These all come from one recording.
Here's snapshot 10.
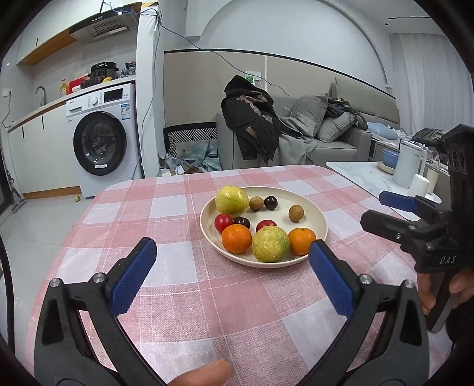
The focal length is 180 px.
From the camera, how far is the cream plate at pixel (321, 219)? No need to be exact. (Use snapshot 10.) around 263 mm
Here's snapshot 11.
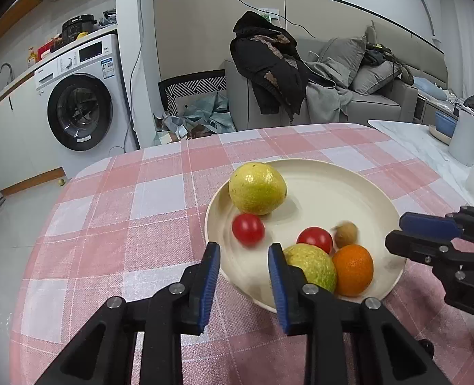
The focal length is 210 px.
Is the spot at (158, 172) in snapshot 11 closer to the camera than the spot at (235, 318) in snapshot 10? nope
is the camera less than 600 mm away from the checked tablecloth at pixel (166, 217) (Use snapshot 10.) yep
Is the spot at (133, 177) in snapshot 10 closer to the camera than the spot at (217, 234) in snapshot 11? nope
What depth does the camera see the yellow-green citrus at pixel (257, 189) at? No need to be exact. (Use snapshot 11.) around 185 mm
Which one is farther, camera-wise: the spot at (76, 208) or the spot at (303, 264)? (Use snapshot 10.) the spot at (76, 208)
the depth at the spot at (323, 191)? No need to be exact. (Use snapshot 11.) around 236 mm
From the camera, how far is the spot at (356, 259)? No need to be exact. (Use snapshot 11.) around 126 mm
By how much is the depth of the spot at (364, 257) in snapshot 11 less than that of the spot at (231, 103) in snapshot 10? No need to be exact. 958 mm
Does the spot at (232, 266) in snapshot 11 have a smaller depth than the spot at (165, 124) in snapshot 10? yep
